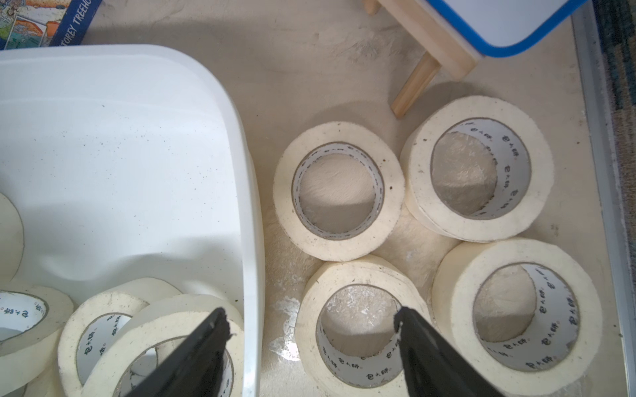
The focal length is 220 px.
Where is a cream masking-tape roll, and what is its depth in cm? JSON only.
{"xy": [89, 334], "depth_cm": 21.3}
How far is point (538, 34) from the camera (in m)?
0.12
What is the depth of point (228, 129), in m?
0.15
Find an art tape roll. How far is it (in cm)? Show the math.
Pixel: (339, 137)
Opposite edges: (300, 248), (375, 134)
Apparent size = √((375 - 300)² + (248 - 134)²) = 136 px
True size ≈ 11.4 cm
Depth = focal length × true size / apparent size = 220 × 11.4 / 136 = 18.4 cm
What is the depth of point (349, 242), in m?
0.19
